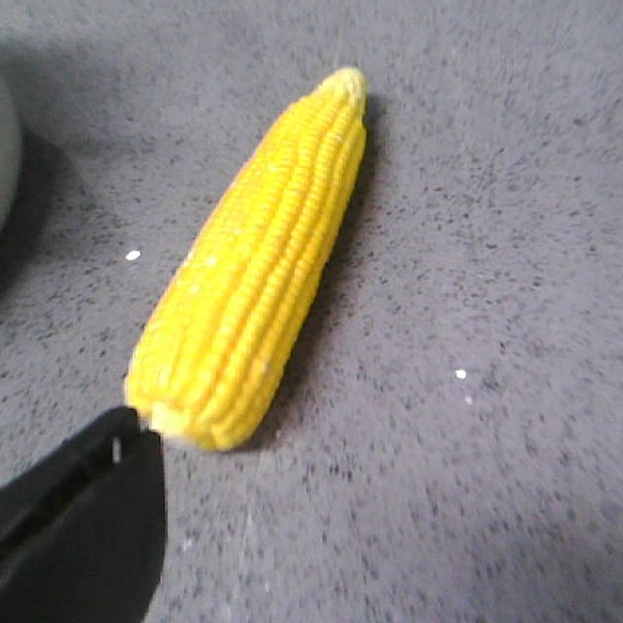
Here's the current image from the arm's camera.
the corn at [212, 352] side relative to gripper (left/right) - left
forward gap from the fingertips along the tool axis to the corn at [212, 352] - 11.7cm
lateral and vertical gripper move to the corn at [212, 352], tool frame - 6.0cm to the left, 4.5cm down
